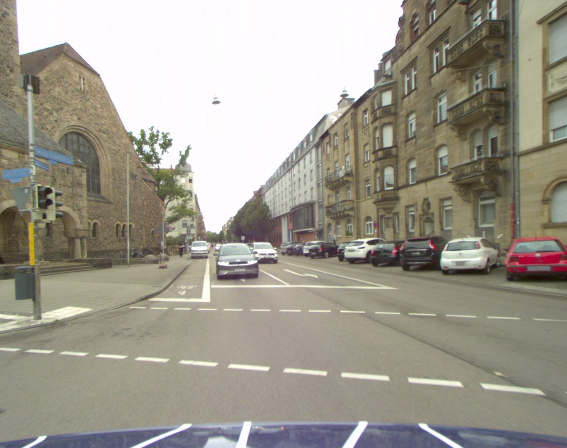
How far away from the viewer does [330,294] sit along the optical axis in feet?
36.9

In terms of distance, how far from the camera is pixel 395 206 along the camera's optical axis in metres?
30.6

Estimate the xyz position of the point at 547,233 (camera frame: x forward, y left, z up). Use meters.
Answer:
(17.62, -12.29, -0.56)

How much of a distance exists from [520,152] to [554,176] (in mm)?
2331

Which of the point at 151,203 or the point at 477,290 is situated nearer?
the point at 477,290

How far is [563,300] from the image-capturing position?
967cm

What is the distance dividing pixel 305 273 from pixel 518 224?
11145 mm

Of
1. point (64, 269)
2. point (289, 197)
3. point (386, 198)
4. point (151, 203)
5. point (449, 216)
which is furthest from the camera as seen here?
point (289, 197)

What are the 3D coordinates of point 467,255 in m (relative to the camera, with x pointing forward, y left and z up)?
(14.42, -7.23, -1.34)

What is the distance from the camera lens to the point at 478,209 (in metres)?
22.0

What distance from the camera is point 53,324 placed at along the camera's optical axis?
24.9 feet

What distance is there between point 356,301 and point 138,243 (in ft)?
108

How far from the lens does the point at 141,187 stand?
3838 cm

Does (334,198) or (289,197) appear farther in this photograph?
(289,197)

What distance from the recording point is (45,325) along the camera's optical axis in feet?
24.7

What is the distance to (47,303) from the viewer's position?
9.76m

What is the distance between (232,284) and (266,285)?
1.60m

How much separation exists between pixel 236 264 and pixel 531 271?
10317 millimetres

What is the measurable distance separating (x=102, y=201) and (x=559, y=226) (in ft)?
111

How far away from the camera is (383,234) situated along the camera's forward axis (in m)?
33.2

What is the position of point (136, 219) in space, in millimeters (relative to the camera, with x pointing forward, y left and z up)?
(37162, 16682, 420)

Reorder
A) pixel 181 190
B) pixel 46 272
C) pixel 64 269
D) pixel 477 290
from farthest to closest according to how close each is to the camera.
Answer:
pixel 181 190 > pixel 64 269 > pixel 46 272 > pixel 477 290

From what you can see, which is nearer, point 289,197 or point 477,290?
point 477,290
